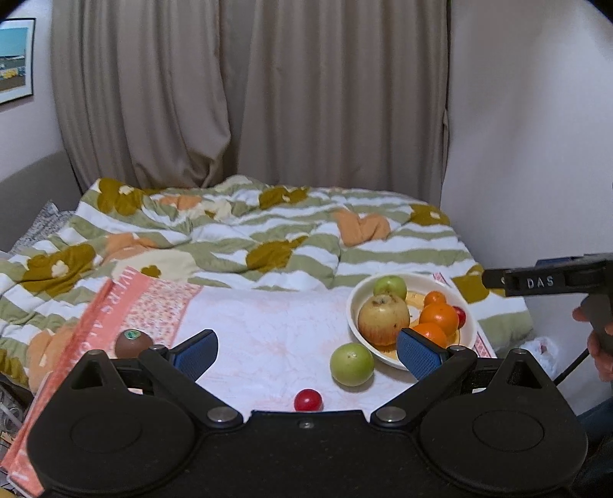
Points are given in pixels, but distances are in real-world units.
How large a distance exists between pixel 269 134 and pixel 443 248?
39.76 inches

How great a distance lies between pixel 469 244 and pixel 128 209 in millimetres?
1471

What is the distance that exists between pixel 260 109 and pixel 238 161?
29.9cm

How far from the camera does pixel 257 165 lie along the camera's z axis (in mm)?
1437

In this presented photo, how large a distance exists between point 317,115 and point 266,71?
13.61 inches

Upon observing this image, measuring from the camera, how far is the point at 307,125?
133.1 centimetres

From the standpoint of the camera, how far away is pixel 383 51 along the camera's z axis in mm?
1061

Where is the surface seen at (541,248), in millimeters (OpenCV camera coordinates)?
(757, -61, 699)

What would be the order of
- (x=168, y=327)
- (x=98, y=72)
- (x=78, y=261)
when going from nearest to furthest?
1. (x=168, y=327)
2. (x=78, y=261)
3. (x=98, y=72)

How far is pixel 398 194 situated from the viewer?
1429 mm

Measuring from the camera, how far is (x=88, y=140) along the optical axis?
1.17 m

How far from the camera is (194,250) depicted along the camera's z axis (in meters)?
0.88

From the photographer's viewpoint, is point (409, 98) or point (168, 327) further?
point (409, 98)

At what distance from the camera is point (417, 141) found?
4.455 feet

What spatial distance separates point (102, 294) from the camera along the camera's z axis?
1.402ft

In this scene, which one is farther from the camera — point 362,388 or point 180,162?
point 180,162

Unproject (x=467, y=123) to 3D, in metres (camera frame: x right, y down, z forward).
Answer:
(0.724, -0.650, 1.030)

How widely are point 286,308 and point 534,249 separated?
84.8 cm

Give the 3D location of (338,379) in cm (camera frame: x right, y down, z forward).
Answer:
(3.7, 13.5, 32.5)

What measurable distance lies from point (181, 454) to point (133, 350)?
1.181 feet

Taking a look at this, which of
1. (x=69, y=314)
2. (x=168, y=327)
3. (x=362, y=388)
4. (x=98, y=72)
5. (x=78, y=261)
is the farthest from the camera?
(x=98, y=72)

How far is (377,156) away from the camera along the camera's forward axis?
4.677 ft
